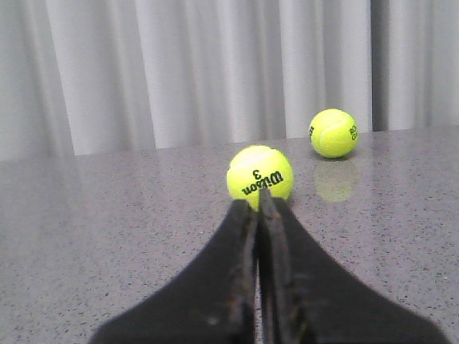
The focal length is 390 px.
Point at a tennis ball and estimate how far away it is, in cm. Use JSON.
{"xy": [332, 128], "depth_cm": 51.5}
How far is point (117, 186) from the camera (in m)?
0.516
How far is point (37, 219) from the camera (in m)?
0.436
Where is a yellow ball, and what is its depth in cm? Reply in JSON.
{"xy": [258, 168], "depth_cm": 37.4}
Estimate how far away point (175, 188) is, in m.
0.486
